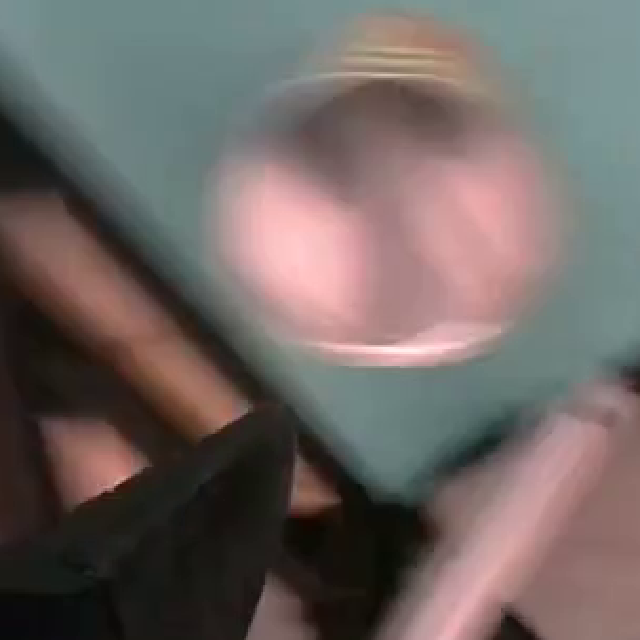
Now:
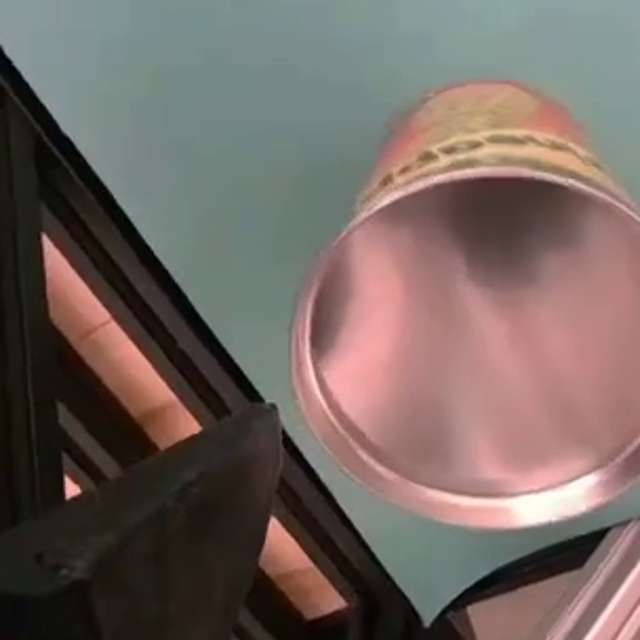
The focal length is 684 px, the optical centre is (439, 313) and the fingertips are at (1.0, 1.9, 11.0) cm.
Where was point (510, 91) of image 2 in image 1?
[396, 22]
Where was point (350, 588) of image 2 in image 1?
[332, 487]
